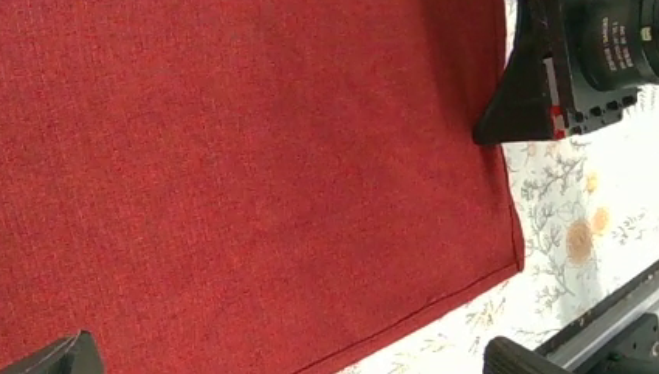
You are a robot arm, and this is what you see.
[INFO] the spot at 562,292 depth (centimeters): 57.1
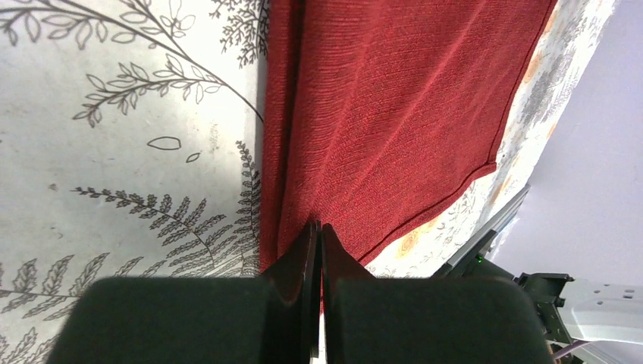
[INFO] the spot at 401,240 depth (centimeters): 25.7
